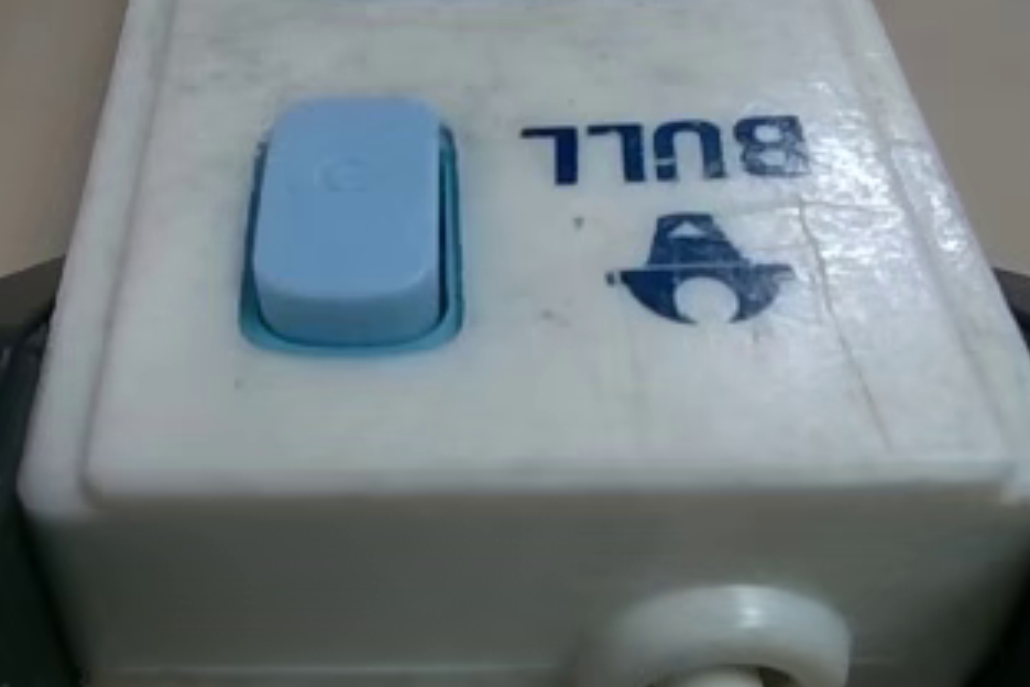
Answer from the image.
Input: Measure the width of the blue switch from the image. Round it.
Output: approx. 1 centimeter
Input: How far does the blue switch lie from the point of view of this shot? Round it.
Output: approx. 8 centimeters
